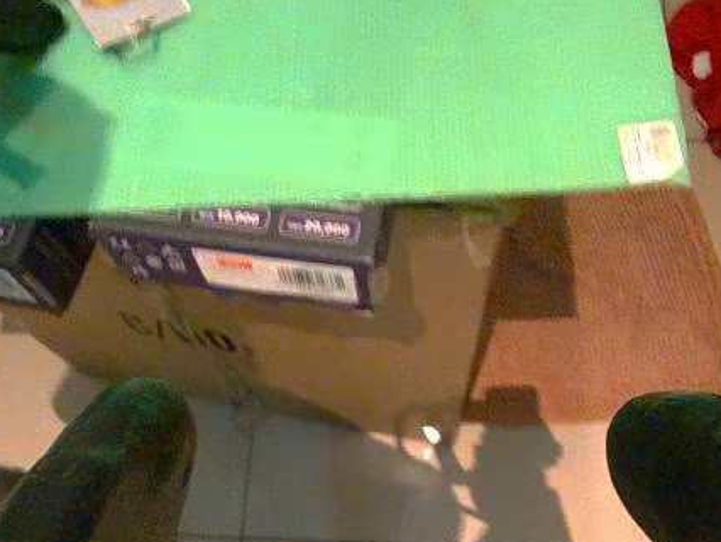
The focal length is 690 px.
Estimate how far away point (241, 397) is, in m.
0.786
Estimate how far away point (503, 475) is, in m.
0.766
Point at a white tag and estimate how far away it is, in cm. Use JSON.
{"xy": [652, 149], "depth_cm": 28.7}
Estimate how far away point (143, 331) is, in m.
0.621
